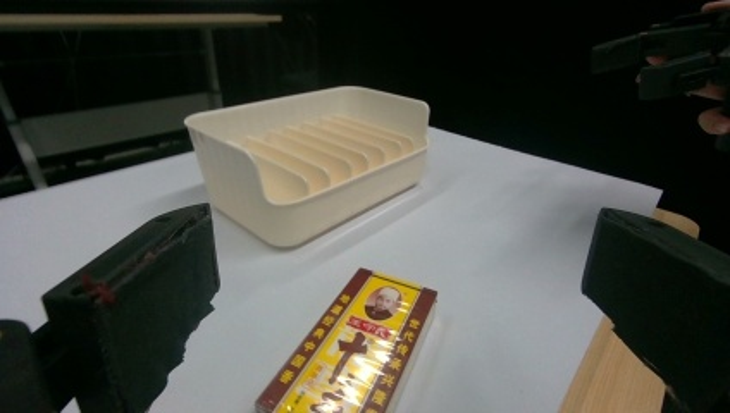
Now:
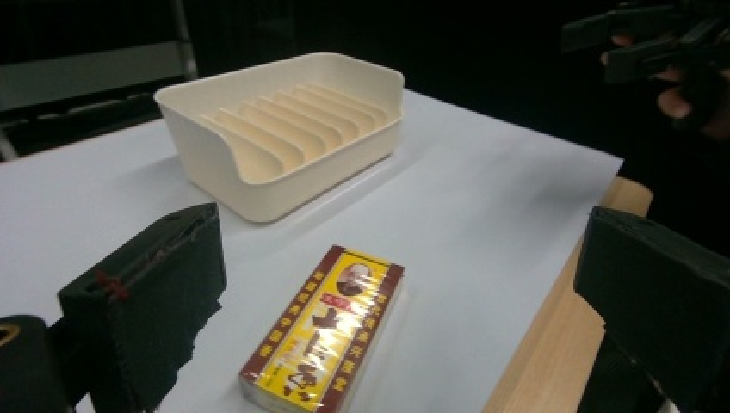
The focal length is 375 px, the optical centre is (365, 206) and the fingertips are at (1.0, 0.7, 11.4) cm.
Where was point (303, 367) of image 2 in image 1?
[329, 396]
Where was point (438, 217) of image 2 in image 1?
[468, 244]
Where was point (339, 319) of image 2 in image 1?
[368, 344]
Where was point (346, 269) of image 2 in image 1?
[375, 292]
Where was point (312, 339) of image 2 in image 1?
[338, 366]
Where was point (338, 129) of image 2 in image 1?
[364, 155]
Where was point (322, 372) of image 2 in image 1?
[350, 402]
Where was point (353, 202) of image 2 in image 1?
[380, 229]
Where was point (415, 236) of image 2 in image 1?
[446, 263]
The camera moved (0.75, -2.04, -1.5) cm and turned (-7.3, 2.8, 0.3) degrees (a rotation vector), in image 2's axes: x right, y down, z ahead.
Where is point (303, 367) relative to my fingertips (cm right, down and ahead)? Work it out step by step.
In image 1: (329, 396)
Lens distortion: small
Without the rotation = (329, 396) rotated by (7.3, -2.8, -0.3) degrees = (314, 340)
Parallax in y = 340 − 367 = -27 px
Pixels from centre = 340 − 206 = 134 px
Depth = (focal length × move down − pixels from centre × move ahead) / parallax = (375 × (-2.04) − 134 × (-1.5)) / (-27) = (-765 − (-201)) / (-27) = -564 / (-27) = 20.9 cm
Right of the camera = (x − centre x) × depth / focal length = (303 − 365) × 20.9 / 375 = -3.5 cm
Down from the camera = (y − centre y) × depth / focal length = (367 − 206) × 20.9 / 375 = 9.0 cm
From the fingertips = (right, down, depth) − fingertips = (-3.5, 9.0, 20.9) − (1.0, 0.7, 11.4) = (-4.5, 8.3, 9.5) cm
If I closed now, would that point be between the fingertips? no
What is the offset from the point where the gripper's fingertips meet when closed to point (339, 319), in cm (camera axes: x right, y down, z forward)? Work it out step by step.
In image 1: (368, 344)
Lens distortion: small
Without the rotation = (368, 344) rotated by (7.3, -2.8, -0.3) degrees = (350, 292)
Parallax in y = 292 − 319 = -27 px
Pixels from centre = 292 − 206 = 86 px
Depth = (focal length × move down − pixels from centre × move ahead) / parallax = (375 × (-2.04) − 86 × (-1.5)) / (-27) = (-765 − (-129)) / (-27) = -636 / (-27) = 23.6 cm
Right of the camera = (x − centre x) × depth / focal length = (339 − 365) × 23.6 / 375 = -1.6 cm
Down from the camera = (y − centre y) × depth / focal length = (319 − 206) × 23.6 / 375 = 7.1 cm
From the fingertips = (right, down, depth) − fingertips = (-1.6, 7.1, 23.6) − (1.0, 0.7, 11.4) = (-2.6, 6.4, 12.2) cm
If I closed now, would that point be between the fingertips? no
